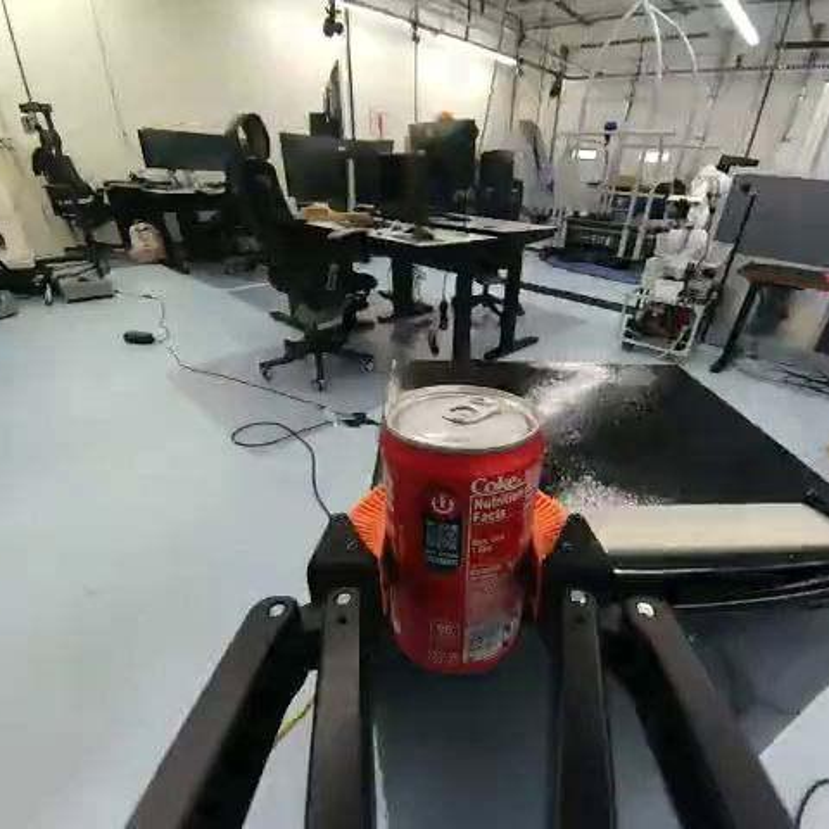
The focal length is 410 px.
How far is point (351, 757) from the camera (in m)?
0.086
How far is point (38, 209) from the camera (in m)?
4.258
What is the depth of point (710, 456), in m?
0.464
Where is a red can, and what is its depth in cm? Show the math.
Location: (468, 607)
Edges: (461, 387), (461, 670)
Apparent size = 670 - 387 = 283 px
Physical size ≈ 11.7 cm
Depth = focal length * physical size / apparent size = 410 * 11.7 / 283 = 17.0 cm
